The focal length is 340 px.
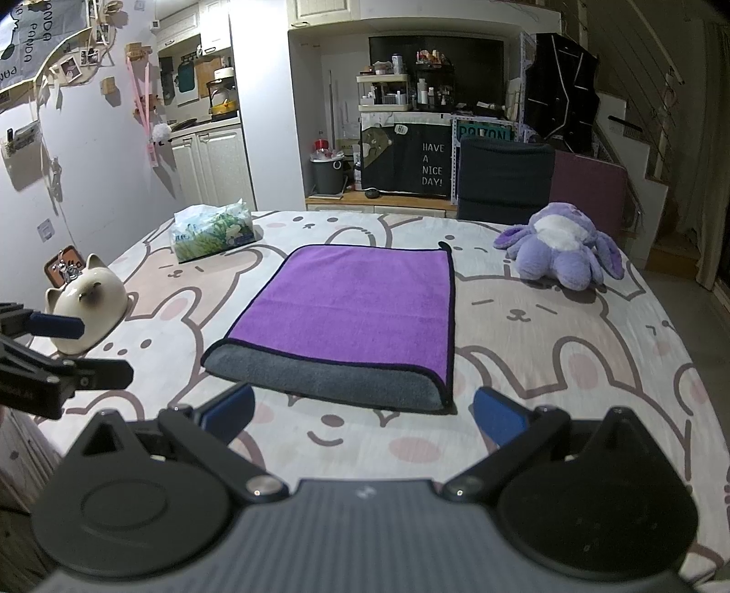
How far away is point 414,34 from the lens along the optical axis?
1.753 m

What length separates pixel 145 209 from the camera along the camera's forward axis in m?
1.054

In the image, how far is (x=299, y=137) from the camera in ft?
6.745

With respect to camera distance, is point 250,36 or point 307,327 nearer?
point 307,327

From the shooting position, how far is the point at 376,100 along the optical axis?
188.6 cm

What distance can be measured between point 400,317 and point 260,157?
2195 millimetres

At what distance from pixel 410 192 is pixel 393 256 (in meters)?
1.770

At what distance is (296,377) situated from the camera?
1.160 ft

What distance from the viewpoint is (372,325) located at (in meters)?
0.441

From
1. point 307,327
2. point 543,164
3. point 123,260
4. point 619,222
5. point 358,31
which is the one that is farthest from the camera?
point 358,31

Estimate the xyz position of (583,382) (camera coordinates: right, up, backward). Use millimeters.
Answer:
(262, -87, -339)

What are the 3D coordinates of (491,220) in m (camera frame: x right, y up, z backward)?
(0.507, 0.356, -1.265)

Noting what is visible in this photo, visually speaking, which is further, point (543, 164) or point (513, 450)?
point (543, 164)

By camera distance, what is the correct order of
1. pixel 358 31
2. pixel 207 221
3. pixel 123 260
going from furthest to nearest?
pixel 358 31
pixel 123 260
pixel 207 221

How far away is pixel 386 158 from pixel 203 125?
1.430 meters

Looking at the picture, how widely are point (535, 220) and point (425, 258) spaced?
23.5 cm

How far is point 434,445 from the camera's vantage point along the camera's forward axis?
0.301m

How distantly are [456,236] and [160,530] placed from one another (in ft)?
2.175

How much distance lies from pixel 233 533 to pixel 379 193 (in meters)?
2.350

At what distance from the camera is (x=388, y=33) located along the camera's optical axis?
1.779 meters

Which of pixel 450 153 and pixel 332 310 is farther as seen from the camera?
pixel 450 153

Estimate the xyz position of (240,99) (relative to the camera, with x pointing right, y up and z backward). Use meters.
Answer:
(-0.861, 1.456, -1.913)

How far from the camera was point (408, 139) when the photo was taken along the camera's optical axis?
196.8cm
